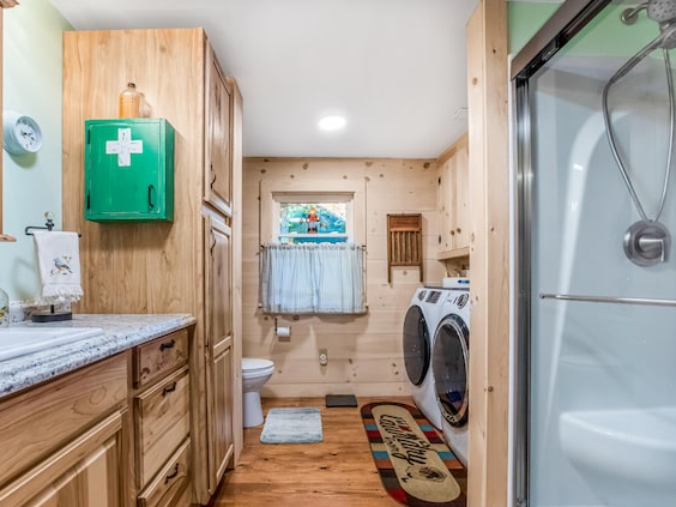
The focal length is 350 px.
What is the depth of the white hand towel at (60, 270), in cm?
135.2
